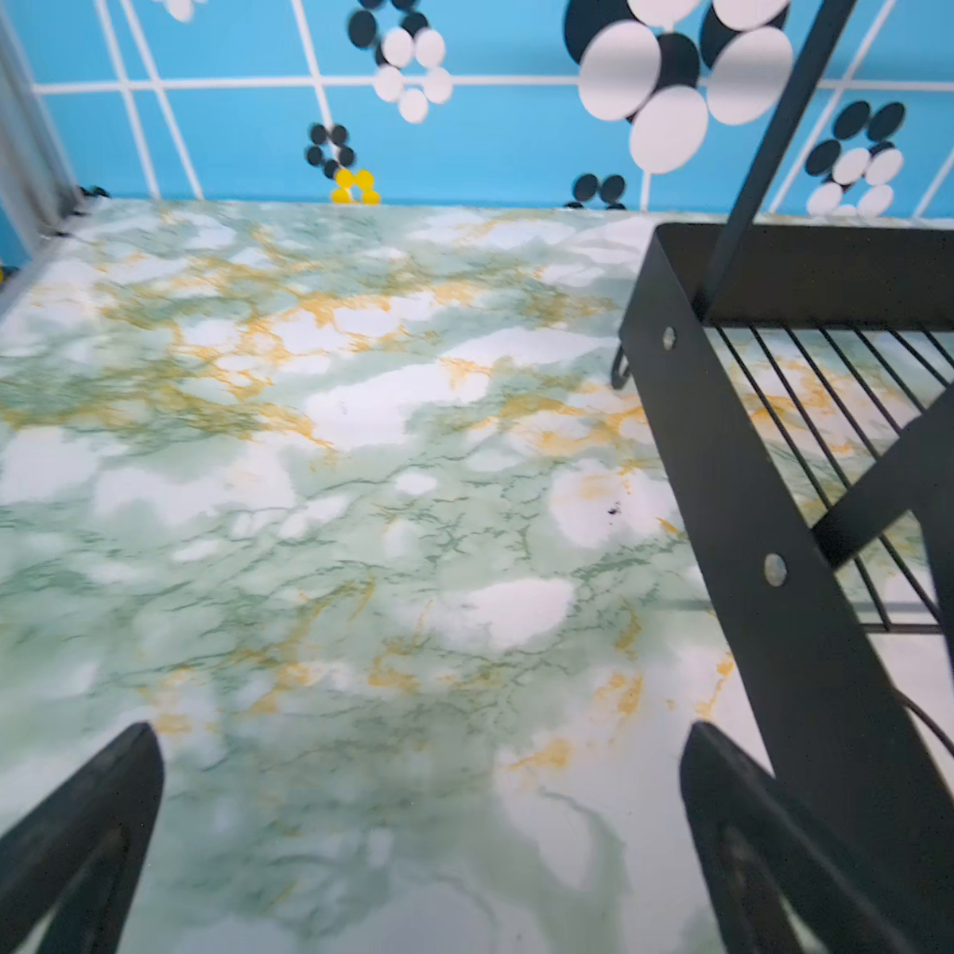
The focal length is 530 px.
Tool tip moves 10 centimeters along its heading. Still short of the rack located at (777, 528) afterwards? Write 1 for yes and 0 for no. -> 0
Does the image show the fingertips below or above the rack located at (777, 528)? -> Below
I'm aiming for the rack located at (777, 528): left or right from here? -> Right
